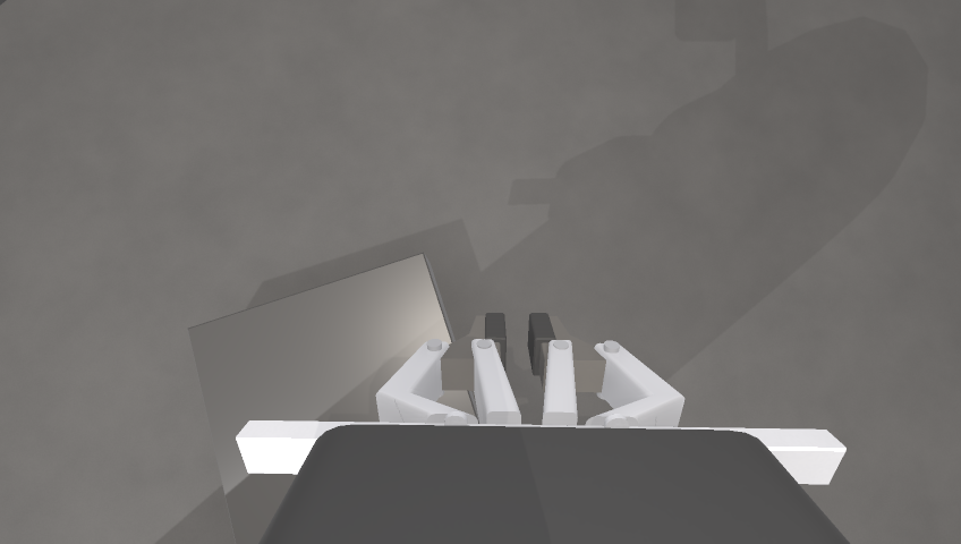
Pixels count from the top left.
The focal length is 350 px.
Along the tool axis, the box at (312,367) sits beyond the tool tip by 3.4 centimetres.
For the tool tip to get to point (850,15), move it 26.6 centimetres to the right, 14.9 centimetres up and 22.0 centimetres forward.
Distance from the claw tips to point (90,298) is estimated at 26.9 centimetres.
The alignment correction needed for the box in the end effector's frame is 10.0 centimetres to the left and 4.5 centimetres down.
Straight-line range from the fingertips to point (16,62): 38.2 centimetres.
